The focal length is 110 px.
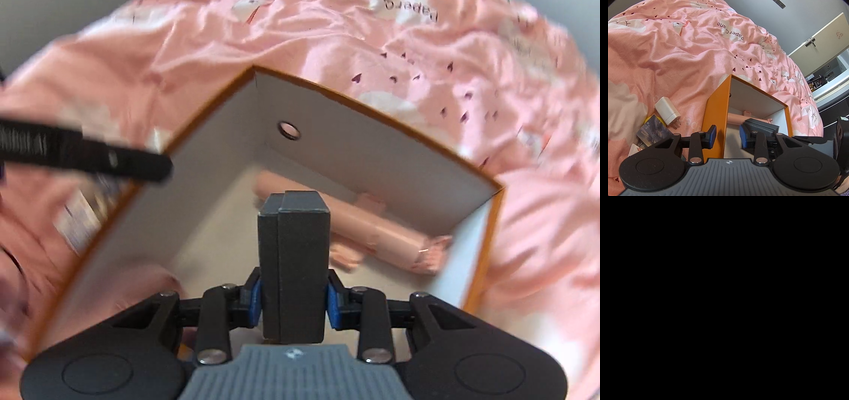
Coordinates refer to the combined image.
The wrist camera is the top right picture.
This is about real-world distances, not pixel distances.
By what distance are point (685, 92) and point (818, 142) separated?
0.32 meters

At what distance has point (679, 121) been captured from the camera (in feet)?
0.75

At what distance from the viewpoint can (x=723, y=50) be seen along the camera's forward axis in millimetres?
361

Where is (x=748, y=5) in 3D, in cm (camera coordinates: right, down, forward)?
(32.3, -155.5, 133.8)

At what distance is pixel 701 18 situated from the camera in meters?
0.42

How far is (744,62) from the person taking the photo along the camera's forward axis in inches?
17.12

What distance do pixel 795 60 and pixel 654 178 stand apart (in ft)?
8.09

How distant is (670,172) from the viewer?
0.04 meters

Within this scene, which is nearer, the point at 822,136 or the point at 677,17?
the point at 677,17

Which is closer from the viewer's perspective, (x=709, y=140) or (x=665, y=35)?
(x=709, y=140)

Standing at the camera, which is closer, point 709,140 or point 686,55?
point 709,140

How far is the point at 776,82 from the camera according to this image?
0.57 m

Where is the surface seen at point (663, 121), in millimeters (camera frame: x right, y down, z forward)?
(-141, 44, 213)

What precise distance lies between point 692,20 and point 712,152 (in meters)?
0.51

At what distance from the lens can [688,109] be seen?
0.845 feet

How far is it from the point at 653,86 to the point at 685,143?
0.616 ft

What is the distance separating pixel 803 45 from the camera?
5.226 ft

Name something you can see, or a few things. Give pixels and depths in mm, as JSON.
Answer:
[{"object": "orange box", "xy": [715, 108], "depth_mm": 226}, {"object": "bed", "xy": [668, 53], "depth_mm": 233}]
